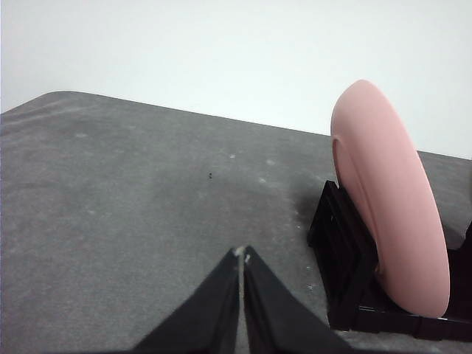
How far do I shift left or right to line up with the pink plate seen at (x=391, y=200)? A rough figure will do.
For the pink plate seen at (x=391, y=200): 9 centimetres to the right.

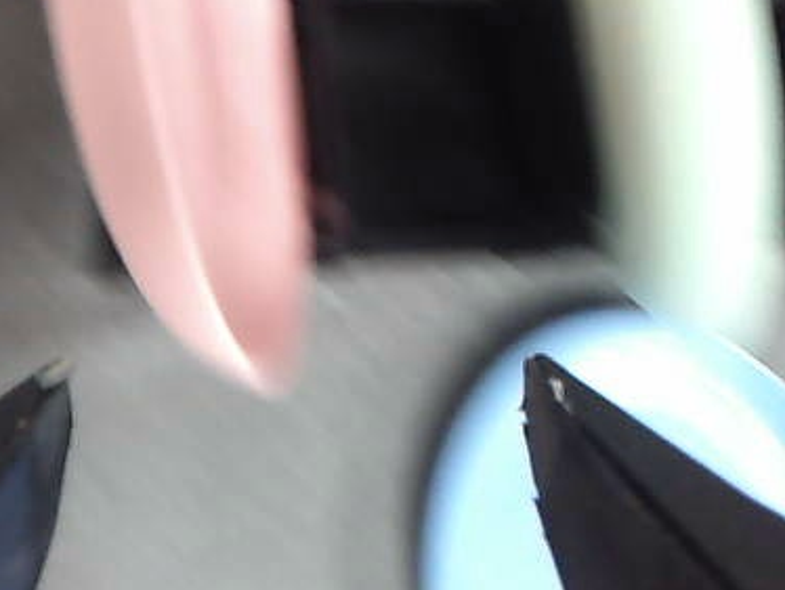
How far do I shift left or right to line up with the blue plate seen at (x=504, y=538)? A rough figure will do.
For the blue plate seen at (x=504, y=538): 8 centimetres to the right.

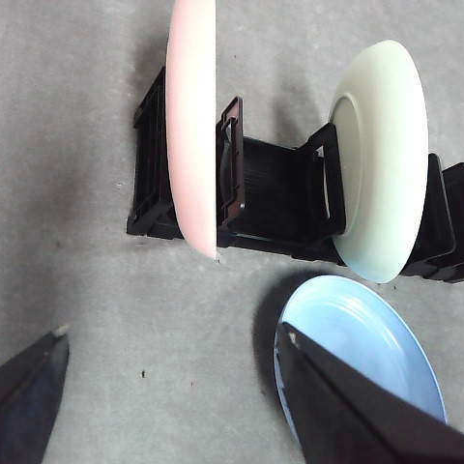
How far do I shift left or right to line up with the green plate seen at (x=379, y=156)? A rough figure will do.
For the green plate seen at (x=379, y=156): 14 centimetres to the right.

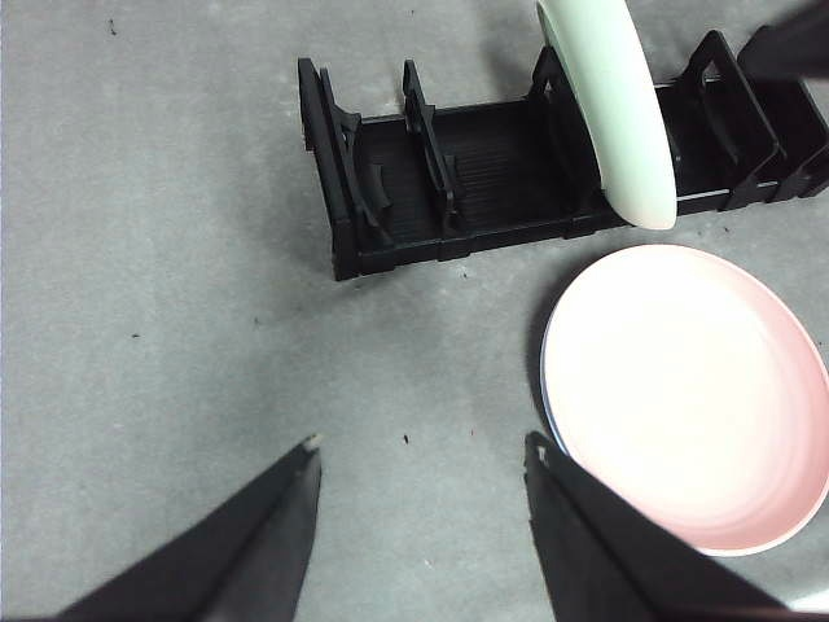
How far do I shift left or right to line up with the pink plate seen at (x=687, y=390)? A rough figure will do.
For the pink plate seen at (x=687, y=390): 18 centimetres to the right.

